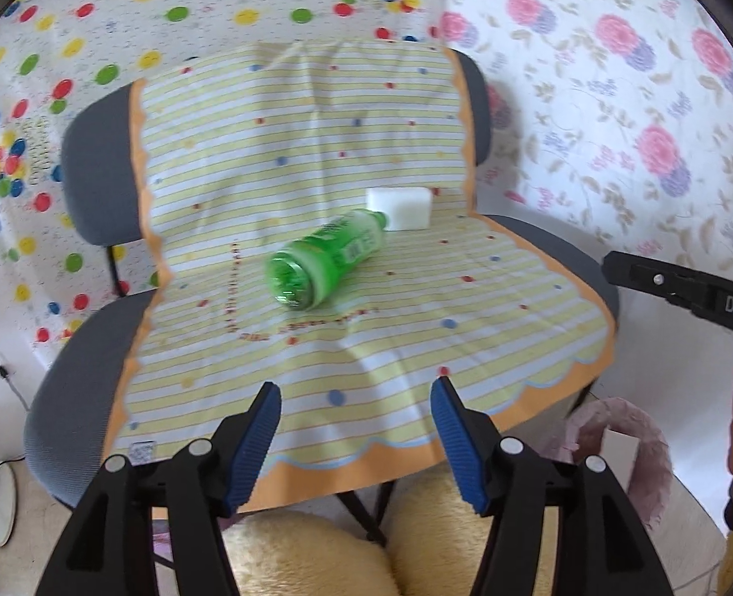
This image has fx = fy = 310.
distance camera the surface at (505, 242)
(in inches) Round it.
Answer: 18 in.
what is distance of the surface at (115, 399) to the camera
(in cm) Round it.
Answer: 23 cm.
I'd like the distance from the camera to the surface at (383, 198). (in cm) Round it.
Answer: 47 cm.
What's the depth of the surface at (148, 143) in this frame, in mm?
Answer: 341 mm.
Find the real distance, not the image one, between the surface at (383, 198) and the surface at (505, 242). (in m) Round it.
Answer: 0.21 m.
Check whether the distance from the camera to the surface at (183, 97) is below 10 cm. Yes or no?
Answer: No.
